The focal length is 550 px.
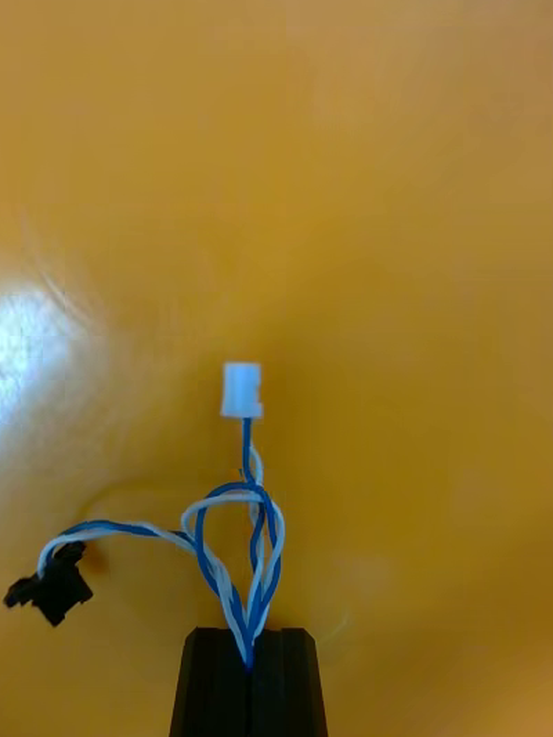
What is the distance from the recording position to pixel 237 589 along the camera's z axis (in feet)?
0.341

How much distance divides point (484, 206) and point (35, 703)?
0.441 ft

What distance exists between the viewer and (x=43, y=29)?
0.072 metres

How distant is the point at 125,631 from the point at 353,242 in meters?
0.088

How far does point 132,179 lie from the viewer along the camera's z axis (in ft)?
0.258

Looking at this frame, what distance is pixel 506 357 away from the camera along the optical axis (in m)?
0.088

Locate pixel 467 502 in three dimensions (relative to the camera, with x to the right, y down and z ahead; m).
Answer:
(0.034, 0.024, 0.098)

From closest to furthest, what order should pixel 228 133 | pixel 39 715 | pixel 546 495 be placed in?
pixel 228 133
pixel 546 495
pixel 39 715

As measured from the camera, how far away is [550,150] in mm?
77

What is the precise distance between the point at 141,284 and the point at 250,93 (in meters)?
0.031

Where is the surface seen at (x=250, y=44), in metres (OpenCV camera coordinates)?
(-0.003, -0.043, 0.073)

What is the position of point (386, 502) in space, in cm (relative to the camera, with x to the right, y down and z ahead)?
(1.9, 2.4, 9.7)

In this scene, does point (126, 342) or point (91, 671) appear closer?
point (126, 342)

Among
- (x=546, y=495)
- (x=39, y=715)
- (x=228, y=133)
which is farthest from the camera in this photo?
(x=39, y=715)

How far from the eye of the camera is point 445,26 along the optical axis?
0.072 m

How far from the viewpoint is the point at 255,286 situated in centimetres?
8.4

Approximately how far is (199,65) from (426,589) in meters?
0.097

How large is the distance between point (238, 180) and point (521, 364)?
5.3cm

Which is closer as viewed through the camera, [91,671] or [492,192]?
[492,192]

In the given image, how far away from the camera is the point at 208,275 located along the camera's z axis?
0.084 meters

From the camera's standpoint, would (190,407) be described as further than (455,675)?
No

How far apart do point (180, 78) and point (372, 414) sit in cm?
5.8

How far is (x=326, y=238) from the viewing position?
82 millimetres
